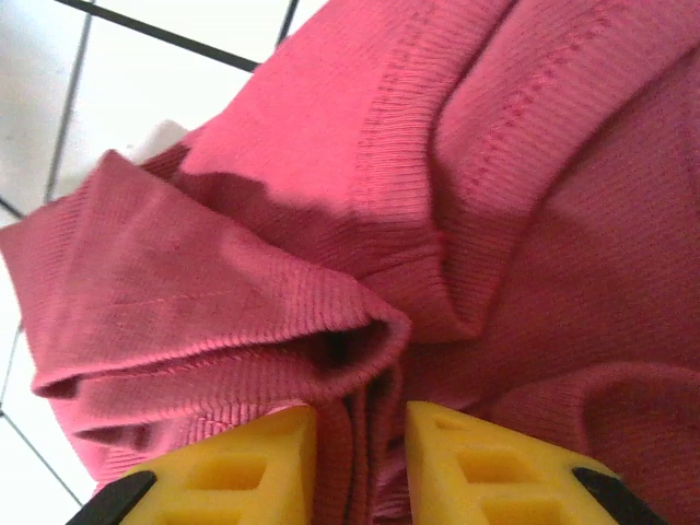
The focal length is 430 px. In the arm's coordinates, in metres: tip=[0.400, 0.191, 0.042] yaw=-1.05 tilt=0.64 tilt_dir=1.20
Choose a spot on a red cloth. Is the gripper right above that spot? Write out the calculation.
Red cloth: pixel (439, 207)
Going straight down, the gripper lands at: (359, 426)
Offset right in the picture: about 0.011 m
Offset up in the picture: about 0.050 m
Picture right, in the arm's axes = (cos(yaw), sin(yaw)) = (cos(-1.05), sin(-1.05)) = (0.498, -0.867)
Picture up, in the arm's axes = (-sin(yaw), cos(yaw)) = (0.867, 0.498)
Move = offset right * picture right + offset up * picture up = 0.011 * (0.498, -0.867) + 0.050 * (0.867, 0.498) = (0.049, 0.015) m
Target = tip + move = (0.400, 0.191) + (0.049, 0.015) = (0.449, 0.206) m
Length of the move = sqrt(0.049^2 + 0.015^2) = 0.051 m
Lined up (within 0.02 m)? 0.051 >= 0.02, so no
